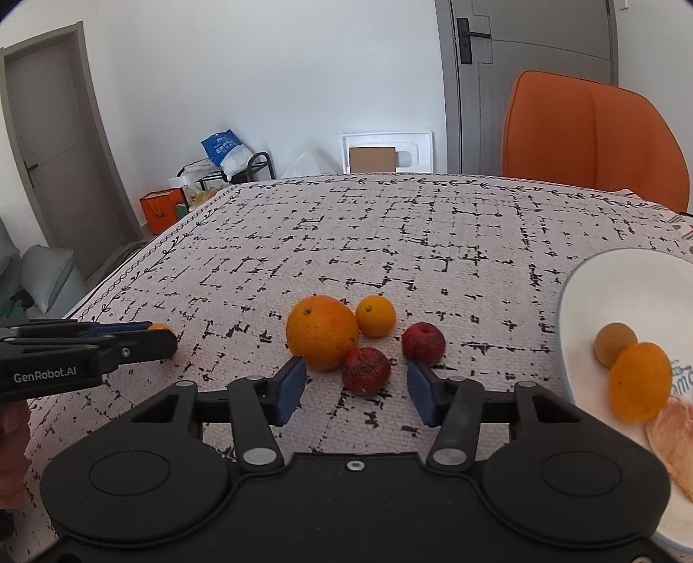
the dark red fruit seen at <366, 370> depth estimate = 15.5 centimetres
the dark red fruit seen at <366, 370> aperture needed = 2.3 centimetres
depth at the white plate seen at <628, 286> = 15.8 centimetres
